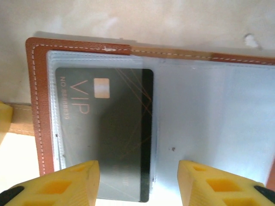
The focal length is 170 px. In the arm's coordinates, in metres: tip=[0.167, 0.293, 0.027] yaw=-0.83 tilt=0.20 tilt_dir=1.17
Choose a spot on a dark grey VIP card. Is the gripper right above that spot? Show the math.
Dark grey VIP card: at (107, 128)
Going straight down, the gripper lands at: (139, 158)
Offset right in the picture ≈ -0.019 m
Offset up in the picture ≈ 0.019 m
Picture right, in the arm's axes = (cos(yaw), sin(yaw)) = (cos(-0.83), sin(-0.83)) = (0.675, -0.738)
Picture up, in the arm's axes = (-sin(yaw), cos(yaw)) = (0.738, 0.675)
Move = offset right * picture right + offset up * picture up = -0.019 * (0.675, -0.738) + 0.019 * (0.738, 0.675) = (0.001, 0.027) m
Target = tip + move = (0.167, 0.293) + (0.001, 0.027) = (0.168, 0.320) m
Length of the move = sqrt(0.001^2 + 0.027^2) = 0.027 m
Lined up (within 0.02 m)? 0.027 >= 0.02, so no
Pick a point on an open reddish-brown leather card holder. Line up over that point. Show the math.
Open reddish-brown leather card holder: at (36, 107)
Going straight down, the gripper lands at: (139, 158)
Offset right in the picture ≈ -0.064 m
Offset up in the picture ≈ 0.030 m
Picture right, in the arm's axes = (cos(yaw), sin(yaw)) = (cos(-0.83), sin(-0.83)) = (0.675, -0.738)
Picture up, in the arm's axes = (-sin(yaw), cos(yaw)) = (0.738, 0.675)
Move = offset right * picture right + offset up * picture up = -0.064 * (0.675, -0.738) + 0.030 * (0.738, 0.675) = (-0.021, 0.067) m
Target = tip + move = (0.167, 0.293) + (-0.021, 0.067) = (0.146, 0.360) m
Length of the move = sqrt((-0.021)^2 + 0.067^2) = 0.070 m
Lined up before moving (within 0.02 m)? 0.070 >= 0.02, so no
